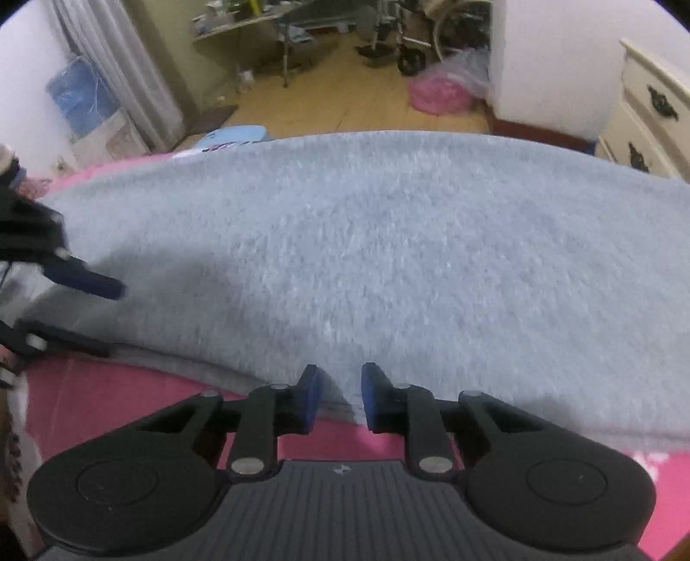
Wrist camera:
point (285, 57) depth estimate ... 56.6 inches.
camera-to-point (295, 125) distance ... 48.7 inches.
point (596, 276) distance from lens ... 5.8 inches.
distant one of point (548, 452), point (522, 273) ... Point (522, 273).
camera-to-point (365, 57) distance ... 60.6 inches.
